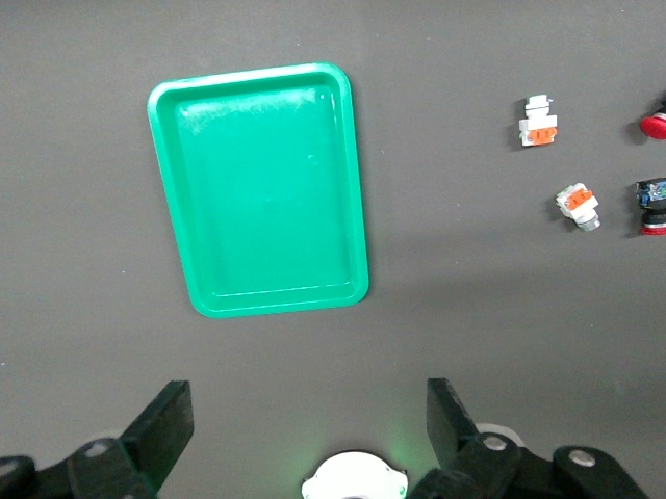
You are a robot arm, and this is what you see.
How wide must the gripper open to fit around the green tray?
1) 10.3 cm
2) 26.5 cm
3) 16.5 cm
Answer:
2) 26.5 cm
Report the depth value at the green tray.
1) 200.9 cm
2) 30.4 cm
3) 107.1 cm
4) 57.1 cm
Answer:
4) 57.1 cm
